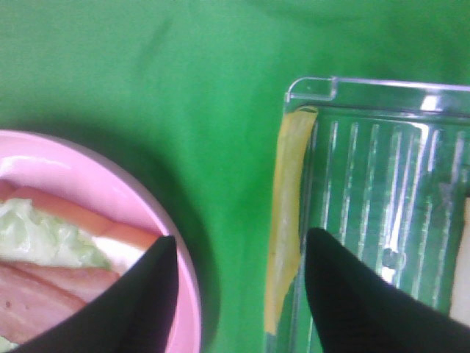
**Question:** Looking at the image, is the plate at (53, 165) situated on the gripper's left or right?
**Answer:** left

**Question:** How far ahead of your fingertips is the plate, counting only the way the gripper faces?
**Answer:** 0.110 metres

